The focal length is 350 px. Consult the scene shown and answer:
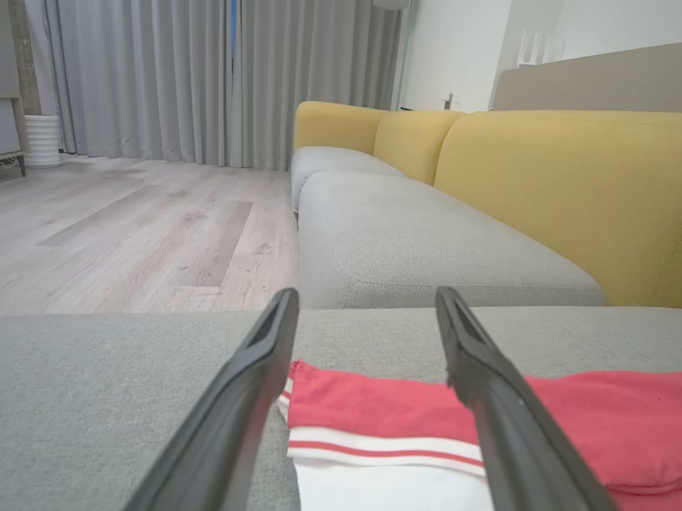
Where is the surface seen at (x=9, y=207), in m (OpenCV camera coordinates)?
(-1.578, -0.229, 1.697)

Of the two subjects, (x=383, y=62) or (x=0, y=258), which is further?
(x=383, y=62)

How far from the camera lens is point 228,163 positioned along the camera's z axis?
11.279 ft

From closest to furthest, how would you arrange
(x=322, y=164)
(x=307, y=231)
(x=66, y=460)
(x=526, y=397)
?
(x=526, y=397) → (x=66, y=460) → (x=307, y=231) → (x=322, y=164)

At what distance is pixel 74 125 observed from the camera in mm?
3126

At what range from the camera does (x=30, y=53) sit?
2.38m

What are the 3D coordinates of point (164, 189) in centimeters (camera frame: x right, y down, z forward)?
(-114.0, -42.9, 232.9)

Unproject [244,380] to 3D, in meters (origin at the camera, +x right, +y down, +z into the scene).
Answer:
(-0.020, 0.026, 0.072)

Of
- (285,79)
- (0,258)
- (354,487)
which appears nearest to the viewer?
(354,487)

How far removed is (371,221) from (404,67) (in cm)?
283.8

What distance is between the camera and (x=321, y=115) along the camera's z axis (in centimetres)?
258.9

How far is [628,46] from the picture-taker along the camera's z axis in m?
1.25

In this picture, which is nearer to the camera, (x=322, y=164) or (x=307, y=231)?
(x=307, y=231)

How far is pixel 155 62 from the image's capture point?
306.3cm

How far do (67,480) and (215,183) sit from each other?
269.2cm

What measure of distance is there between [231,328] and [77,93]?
3.75 m

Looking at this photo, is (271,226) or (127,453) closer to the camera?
(127,453)

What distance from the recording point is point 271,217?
1.97m

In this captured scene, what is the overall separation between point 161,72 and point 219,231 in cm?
225.7

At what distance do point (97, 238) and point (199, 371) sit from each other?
4.916ft

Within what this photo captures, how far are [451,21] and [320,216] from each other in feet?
6.65

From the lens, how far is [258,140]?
11.155 ft

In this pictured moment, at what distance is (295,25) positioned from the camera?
10.209 ft
